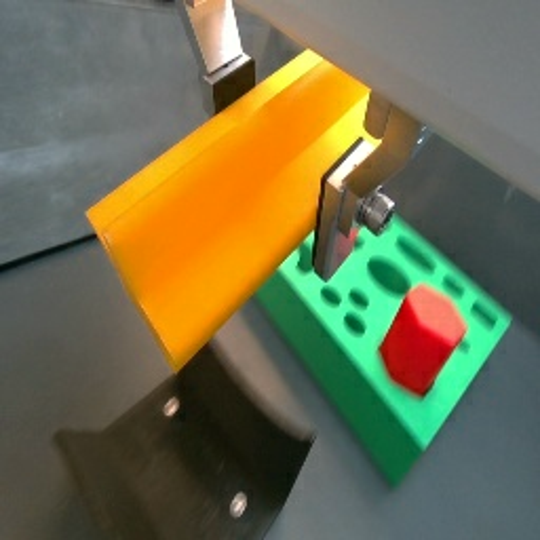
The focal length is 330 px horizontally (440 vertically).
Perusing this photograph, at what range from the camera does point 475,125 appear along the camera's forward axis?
51 millimetres

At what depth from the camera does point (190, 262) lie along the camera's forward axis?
102mm

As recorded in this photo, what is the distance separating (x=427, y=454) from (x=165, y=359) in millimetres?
250

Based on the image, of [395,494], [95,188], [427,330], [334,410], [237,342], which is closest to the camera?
[427,330]

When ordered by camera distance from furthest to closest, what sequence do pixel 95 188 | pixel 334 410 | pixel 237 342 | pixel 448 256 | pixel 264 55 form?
pixel 264 55, pixel 448 256, pixel 95 188, pixel 237 342, pixel 334 410

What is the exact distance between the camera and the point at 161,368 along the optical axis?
0.290 meters

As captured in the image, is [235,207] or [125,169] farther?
[125,169]

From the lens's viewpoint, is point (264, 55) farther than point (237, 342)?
Yes

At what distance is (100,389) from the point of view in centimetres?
26.5

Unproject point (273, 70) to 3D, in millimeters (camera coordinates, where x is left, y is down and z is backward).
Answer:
(-17, -279, -612)

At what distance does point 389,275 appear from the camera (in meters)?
0.402

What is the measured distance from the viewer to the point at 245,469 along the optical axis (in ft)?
0.813

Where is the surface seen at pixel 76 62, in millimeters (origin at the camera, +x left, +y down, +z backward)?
(215, -179, -375)

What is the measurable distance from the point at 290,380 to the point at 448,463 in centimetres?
15.7

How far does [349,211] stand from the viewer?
102 mm

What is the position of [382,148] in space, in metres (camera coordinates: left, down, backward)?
(-0.034, -0.026, -0.093)

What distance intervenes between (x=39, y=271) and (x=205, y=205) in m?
0.297

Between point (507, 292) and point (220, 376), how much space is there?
0.458 m

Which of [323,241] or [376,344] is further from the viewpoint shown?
[376,344]

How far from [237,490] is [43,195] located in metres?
0.290

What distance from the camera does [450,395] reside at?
0.939ft

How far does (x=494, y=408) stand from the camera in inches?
14.28

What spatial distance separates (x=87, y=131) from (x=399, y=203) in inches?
18.37
